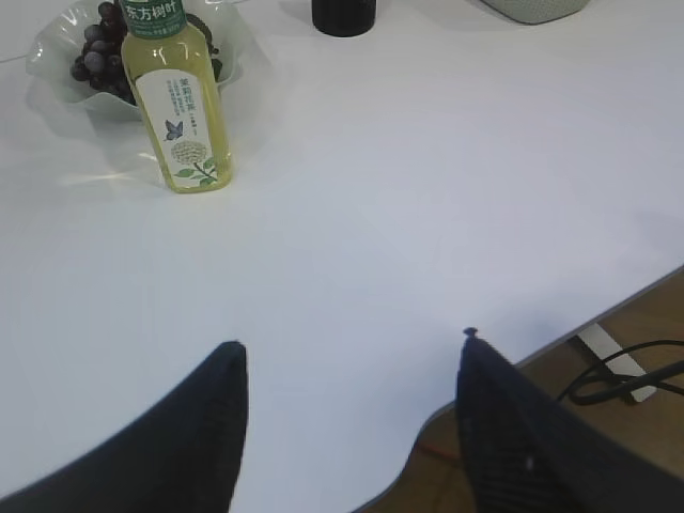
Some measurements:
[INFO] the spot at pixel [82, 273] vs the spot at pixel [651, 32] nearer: the spot at pixel [82, 273]
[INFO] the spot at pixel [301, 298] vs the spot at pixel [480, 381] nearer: the spot at pixel [480, 381]
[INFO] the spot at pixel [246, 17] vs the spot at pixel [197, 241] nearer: the spot at pixel [197, 241]
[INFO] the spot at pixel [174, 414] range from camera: 86 millimetres
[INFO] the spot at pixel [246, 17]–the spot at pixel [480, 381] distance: 663 millimetres
